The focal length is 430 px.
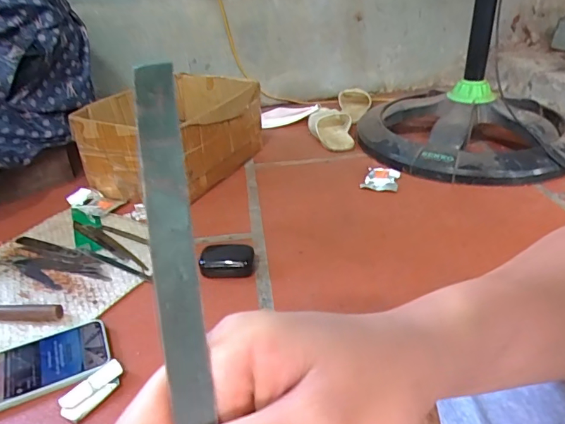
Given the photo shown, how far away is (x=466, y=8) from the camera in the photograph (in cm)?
133.2

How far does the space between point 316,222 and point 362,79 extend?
2.394 ft

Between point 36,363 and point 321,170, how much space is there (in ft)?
2.02

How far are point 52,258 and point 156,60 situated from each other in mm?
720

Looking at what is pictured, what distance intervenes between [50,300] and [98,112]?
15.89 inches

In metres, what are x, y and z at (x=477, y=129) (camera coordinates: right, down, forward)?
(0.447, -0.190, 0.996)

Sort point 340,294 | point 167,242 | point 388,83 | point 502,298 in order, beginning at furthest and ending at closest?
point 388,83 > point 340,294 > point 502,298 > point 167,242

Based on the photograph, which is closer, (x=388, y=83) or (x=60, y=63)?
(x=60, y=63)

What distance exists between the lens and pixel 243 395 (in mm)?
134

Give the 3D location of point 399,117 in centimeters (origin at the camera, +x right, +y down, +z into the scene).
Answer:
(27.0, -22.0, 100.7)

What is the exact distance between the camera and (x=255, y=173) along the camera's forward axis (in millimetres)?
908

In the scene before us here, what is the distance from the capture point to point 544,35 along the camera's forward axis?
1368mm

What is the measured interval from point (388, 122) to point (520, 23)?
2.320 ft

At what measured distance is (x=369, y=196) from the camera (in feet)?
2.62

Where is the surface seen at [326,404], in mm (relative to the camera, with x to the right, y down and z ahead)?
(13, 56, 127)

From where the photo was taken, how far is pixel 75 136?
2.633 feet

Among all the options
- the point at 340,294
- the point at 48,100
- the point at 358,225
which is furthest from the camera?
the point at 48,100

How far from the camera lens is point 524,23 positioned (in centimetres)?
135.2

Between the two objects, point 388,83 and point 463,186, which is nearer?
point 463,186

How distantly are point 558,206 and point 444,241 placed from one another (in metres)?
0.24

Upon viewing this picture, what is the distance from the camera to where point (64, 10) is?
81.3cm

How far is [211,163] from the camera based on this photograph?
822 millimetres

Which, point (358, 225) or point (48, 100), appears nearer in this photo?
point (358, 225)
